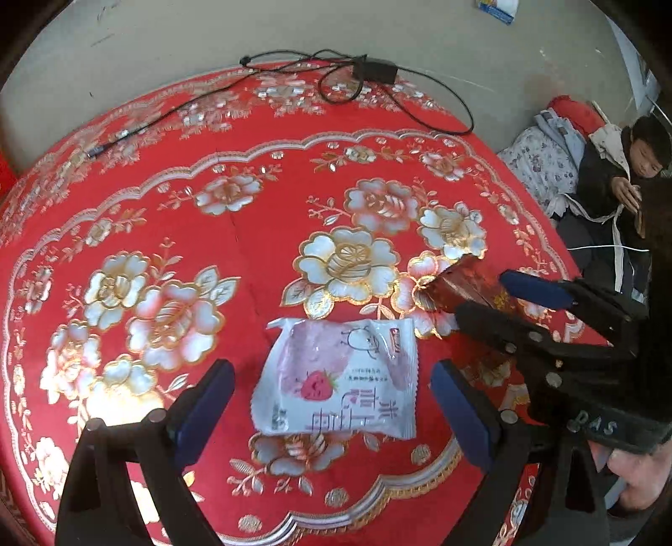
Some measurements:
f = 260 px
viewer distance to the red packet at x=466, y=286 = 133 mm
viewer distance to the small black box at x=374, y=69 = 286 mm
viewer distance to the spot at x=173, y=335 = 122 mm
